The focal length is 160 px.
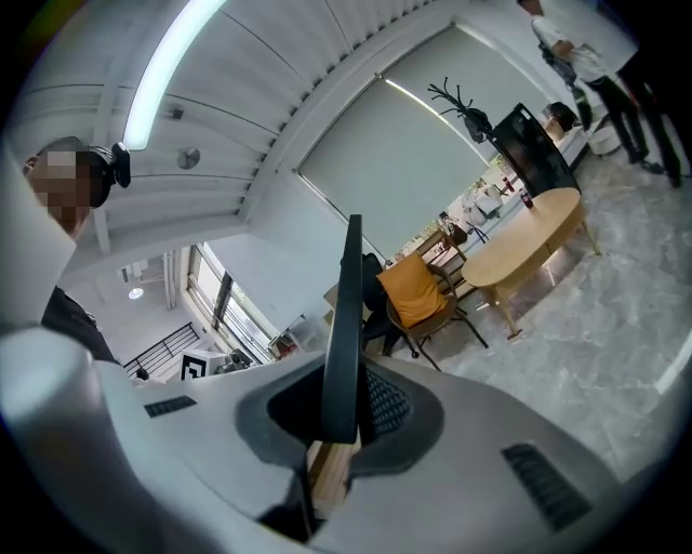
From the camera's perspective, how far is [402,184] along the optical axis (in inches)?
68.50

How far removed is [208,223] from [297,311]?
1897 millimetres

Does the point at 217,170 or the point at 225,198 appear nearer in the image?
the point at 217,170

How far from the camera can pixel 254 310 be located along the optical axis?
3582 millimetres

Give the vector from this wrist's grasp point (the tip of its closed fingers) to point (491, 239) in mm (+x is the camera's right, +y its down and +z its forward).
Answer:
(1097, -311, 873)

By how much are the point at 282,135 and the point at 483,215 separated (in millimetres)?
2549

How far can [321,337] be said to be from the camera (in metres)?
2.454

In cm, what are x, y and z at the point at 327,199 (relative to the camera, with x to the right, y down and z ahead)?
(-26.2, -100.9, 209.7)

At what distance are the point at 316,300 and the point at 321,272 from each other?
1.576ft

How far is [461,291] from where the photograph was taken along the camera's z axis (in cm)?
142.7

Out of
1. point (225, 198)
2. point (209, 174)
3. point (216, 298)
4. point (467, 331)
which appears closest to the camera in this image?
point (467, 331)

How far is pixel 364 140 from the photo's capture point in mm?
1676

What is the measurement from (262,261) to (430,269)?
2.486m

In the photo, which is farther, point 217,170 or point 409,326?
point 217,170

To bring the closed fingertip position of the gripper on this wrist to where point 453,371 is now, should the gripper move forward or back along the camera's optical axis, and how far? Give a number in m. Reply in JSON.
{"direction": "forward", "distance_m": 0.811}

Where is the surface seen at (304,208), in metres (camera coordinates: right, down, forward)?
(-0.553, -0.864, 2.030)

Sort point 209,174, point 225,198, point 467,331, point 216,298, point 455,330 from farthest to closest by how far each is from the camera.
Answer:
point 216,298 → point 225,198 → point 209,174 → point 455,330 → point 467,331

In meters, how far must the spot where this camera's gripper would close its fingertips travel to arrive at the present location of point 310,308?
2.539

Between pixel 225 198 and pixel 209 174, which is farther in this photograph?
pixel 225 198

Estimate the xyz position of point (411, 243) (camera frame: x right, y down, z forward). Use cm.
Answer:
(81.1, -37.5, 194.5)

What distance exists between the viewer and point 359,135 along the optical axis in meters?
1.671

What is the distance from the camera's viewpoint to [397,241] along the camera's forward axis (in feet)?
6.560

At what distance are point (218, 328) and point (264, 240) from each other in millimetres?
4585

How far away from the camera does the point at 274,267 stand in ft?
8.252

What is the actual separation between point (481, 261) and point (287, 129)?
2504mm

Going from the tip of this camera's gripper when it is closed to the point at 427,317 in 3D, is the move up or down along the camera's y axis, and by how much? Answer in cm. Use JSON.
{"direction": "down", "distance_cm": 25.9}

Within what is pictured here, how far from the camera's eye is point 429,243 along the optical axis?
57.75 inches
